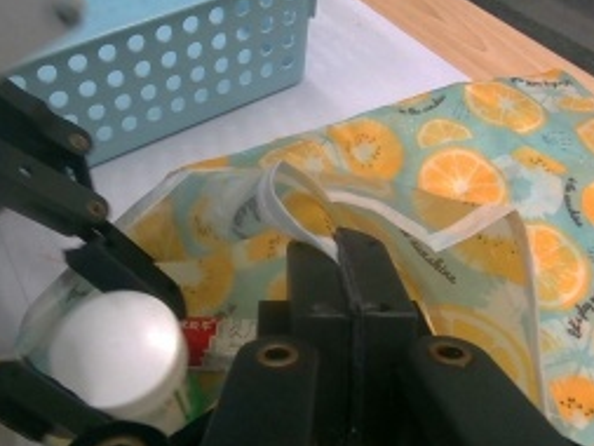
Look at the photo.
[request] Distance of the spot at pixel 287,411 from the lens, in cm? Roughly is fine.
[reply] The camera is separated from the spot at pixel 287,411 by 6 cm.
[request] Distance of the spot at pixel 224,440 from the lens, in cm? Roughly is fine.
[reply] The camera is separated from the spot at pixel 224,440 by 5 cm.
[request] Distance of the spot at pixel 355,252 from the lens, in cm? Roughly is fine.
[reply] The camera is separated from the spot at pixel 355,252 by 11 cm.
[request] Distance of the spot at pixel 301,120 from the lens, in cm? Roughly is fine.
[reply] The camera is separated from the spot at pixel 301,120 by 32 cm.
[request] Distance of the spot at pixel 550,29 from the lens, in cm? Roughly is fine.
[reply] The camera is separated from the spot at pixel 550,29 by 153 cm.
